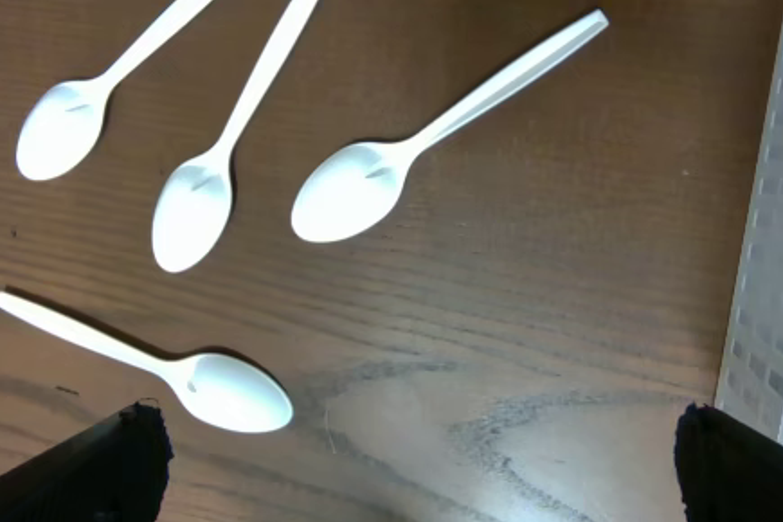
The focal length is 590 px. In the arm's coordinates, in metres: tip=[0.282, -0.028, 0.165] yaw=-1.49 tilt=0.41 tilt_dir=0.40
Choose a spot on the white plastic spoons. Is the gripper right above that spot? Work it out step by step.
White plastic spoons: at (357, 193)
Spot straight below the gripper: (464, 280)
Offset right in the image ≈ -0.050 m
Offset up in the image ≈ 0.039 m
Image right, in the arm's axes = (cos(yaw), sin(yaw)) = (cos(-1.49), sin(-1.49)) = (0.081, -0.997)
Image up, in the arm's axes = (-sin(yaw), cos(yaw)) = (0.997, 0.081)
Move = offset right × image right + offset up × image up = -0.050 × (0.081, -0.997) + 0.039 × (0.997, 0.081) = (0.035, 0.053) m
Target = tip + move = (0.282, -0.028) + (0.035, 0.053) = (0.317, 0.025) m
Distance to move = √(0.035² + 0.053²) = 0.064 m
Lined up (within 0.02 m)? 0.064 ≥ 0.02, so no
